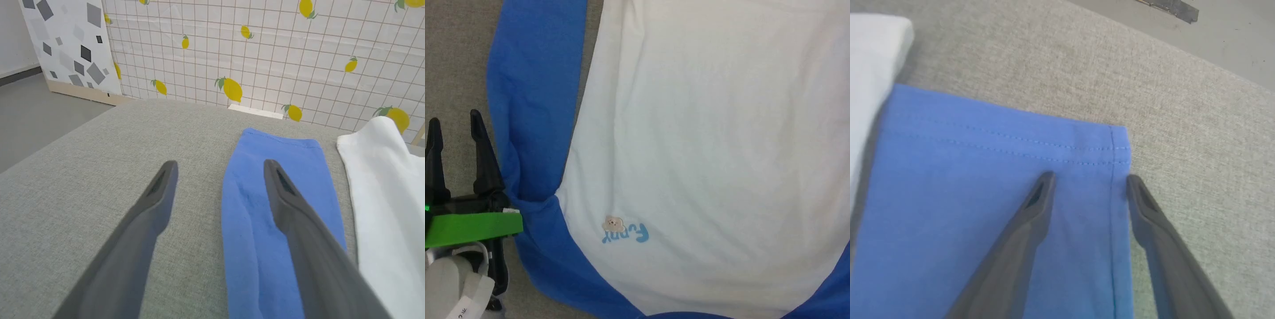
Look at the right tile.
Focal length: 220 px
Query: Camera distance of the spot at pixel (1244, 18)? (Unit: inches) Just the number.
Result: 20.2
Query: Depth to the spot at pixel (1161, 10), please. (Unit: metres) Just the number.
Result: 0.493
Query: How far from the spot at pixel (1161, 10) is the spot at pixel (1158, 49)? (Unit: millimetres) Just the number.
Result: 503
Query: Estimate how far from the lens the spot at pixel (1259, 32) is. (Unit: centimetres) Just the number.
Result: 51.4
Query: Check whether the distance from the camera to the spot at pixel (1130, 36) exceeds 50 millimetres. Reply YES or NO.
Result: YES.
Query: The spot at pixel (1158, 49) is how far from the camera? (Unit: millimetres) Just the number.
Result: 124
